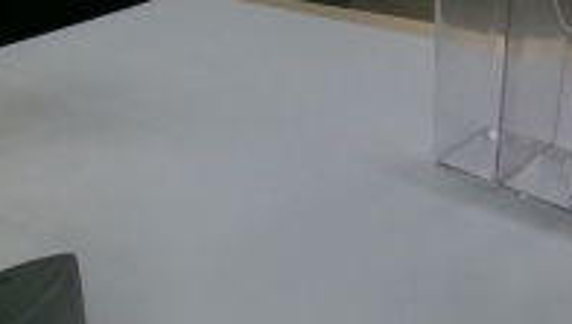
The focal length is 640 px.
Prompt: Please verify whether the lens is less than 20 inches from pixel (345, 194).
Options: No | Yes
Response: Yes

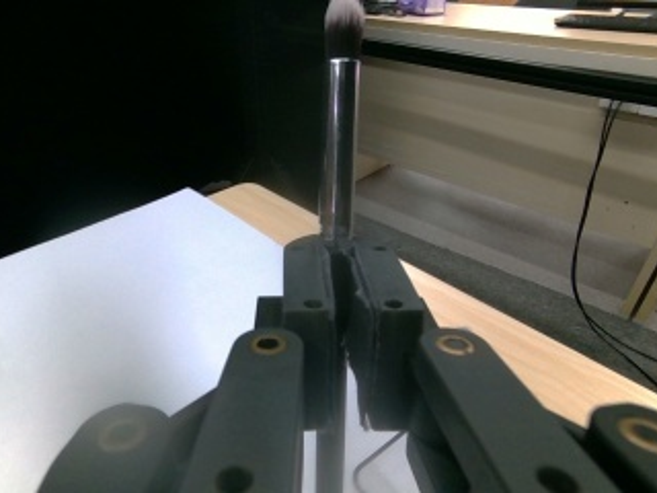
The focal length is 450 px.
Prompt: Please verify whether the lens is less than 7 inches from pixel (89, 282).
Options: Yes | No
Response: No

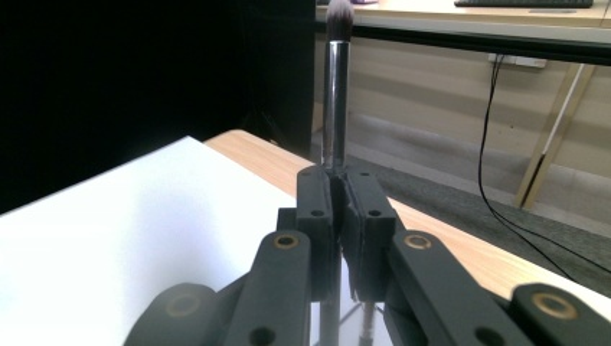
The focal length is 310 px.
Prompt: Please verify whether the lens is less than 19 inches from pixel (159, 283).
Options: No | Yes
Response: Yes

